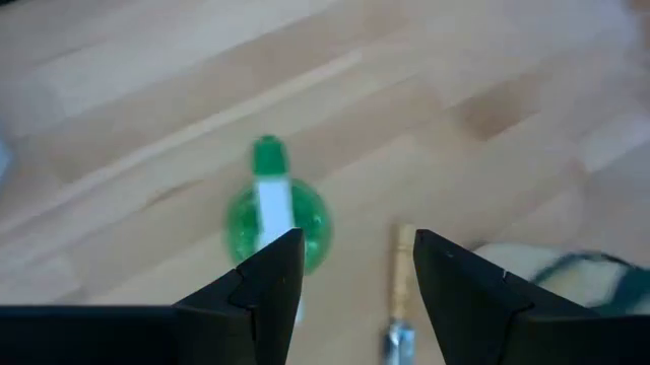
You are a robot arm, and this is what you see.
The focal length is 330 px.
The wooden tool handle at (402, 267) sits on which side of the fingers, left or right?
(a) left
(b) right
(b) right
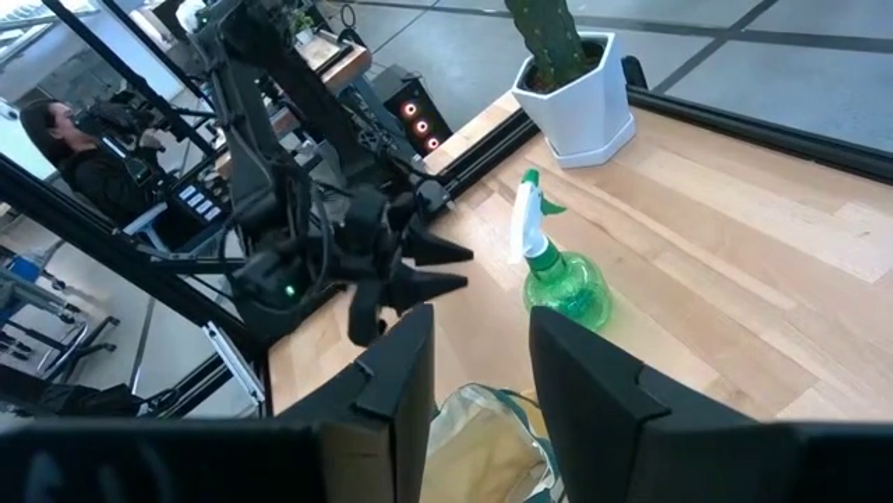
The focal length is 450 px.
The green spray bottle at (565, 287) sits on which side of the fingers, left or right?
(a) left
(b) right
(b) right
